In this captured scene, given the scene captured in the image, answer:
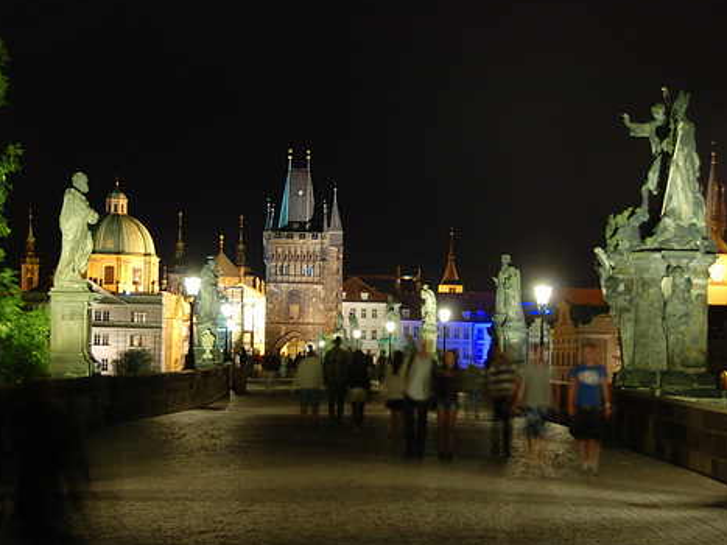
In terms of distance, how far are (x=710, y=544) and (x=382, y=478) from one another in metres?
4.71

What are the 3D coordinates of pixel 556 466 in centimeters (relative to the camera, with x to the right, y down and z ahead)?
(242, 243, 1514)

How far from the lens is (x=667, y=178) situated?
18882 millimetres

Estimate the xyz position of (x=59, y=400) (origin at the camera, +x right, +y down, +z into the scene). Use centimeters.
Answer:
(-441, 187, 1768)

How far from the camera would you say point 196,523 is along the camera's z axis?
973 cm

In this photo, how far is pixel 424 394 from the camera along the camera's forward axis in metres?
15.7

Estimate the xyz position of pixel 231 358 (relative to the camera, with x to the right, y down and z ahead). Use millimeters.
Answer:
(-5401, 3529, 49578)

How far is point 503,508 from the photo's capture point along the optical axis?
10.9 metres

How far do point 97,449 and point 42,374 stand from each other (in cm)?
1508

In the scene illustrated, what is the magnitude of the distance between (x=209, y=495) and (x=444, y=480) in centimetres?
285

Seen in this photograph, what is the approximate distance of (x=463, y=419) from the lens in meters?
26.3

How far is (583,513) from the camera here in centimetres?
1068

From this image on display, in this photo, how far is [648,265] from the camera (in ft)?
61.9

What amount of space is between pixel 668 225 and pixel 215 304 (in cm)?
2485

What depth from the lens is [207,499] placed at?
11.3 m

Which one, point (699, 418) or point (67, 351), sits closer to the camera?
point (699, 418)

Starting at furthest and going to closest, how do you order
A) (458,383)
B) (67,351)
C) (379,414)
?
(379,414), (67,351), (458,383)

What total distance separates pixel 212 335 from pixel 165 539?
1301 inches

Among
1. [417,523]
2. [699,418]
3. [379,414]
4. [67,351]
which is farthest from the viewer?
[379,414]

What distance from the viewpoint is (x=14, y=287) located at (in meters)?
29.0

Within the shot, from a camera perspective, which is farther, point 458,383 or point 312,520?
point 458,383

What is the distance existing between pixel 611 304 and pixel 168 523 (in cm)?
1155

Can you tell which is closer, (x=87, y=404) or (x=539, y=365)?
(x=539, y=365)
